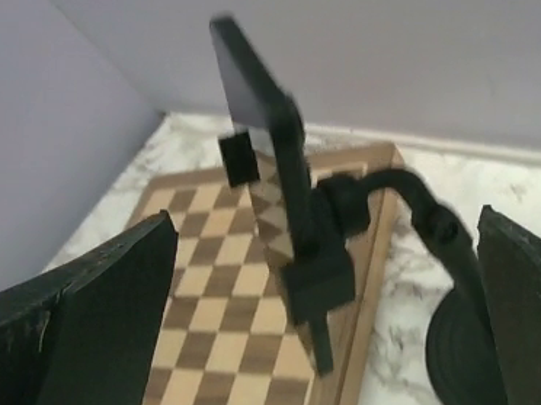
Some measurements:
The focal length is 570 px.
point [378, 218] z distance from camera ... 43.3 cm
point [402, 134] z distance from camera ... 49.9 cm
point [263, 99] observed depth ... 15.4 cm
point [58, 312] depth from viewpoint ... 9.7 cm
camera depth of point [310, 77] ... 51.1 cm
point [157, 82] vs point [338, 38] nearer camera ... point [338, 38]
